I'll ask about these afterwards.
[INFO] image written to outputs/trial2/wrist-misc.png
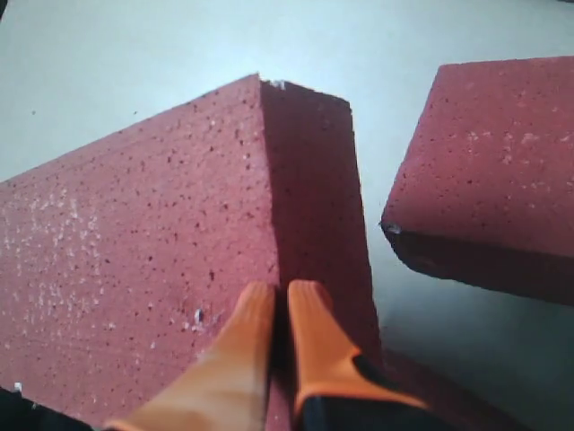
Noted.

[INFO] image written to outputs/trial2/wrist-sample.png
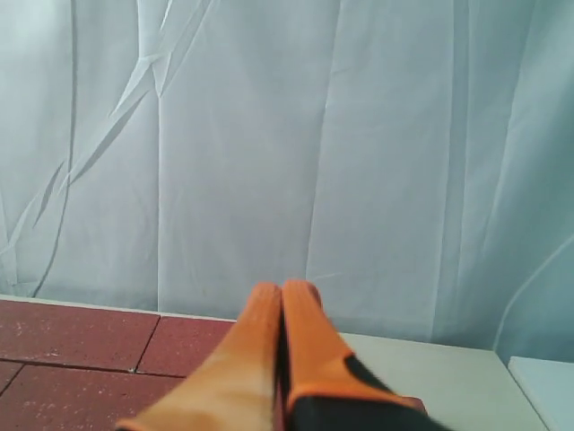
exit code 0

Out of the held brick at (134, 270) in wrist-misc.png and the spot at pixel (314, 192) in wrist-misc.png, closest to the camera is the spot at pixel (314, 192) in wrist-misc.png.
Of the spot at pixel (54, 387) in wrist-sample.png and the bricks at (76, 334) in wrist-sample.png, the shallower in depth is the spot at pixel (54, 387) in wrist-sample.png.
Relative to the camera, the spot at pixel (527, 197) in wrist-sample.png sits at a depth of 66.1 cm.
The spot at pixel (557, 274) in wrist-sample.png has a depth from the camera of 69.5 cm.
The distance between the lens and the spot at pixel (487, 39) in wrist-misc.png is 30.2 cm.
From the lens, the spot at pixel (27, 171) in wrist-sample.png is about 69.6 cm away.
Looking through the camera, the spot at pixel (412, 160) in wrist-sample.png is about 65.3 cm away.
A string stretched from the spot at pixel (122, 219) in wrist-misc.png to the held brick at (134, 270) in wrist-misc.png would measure 1.9 cm.
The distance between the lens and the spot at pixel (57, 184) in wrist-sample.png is 69.9 cm.
